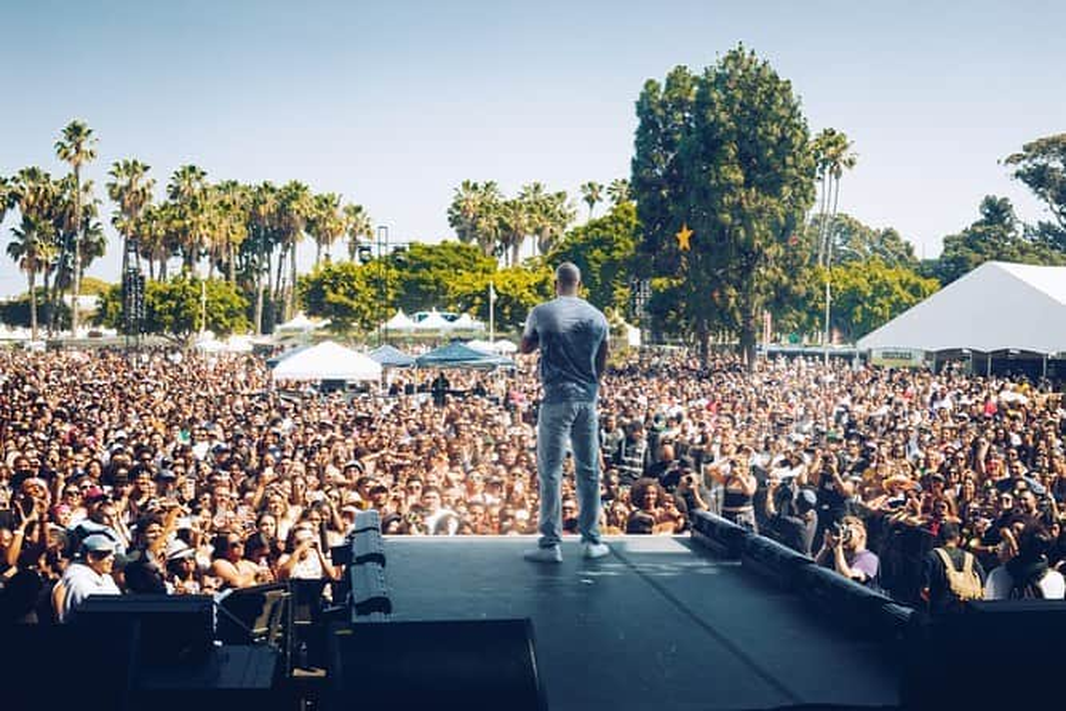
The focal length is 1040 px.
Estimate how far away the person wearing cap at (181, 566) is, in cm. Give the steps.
Endpoints: (177, 539), (184, 593)
Physical size ≈ 38.3 cm
Apparent size = √((184 - 177)² + (593 - 539)²) = 54 px
Depth = focal length × physical size / apparent size = 1040 × 38.3 / 54 = 737.6 cm
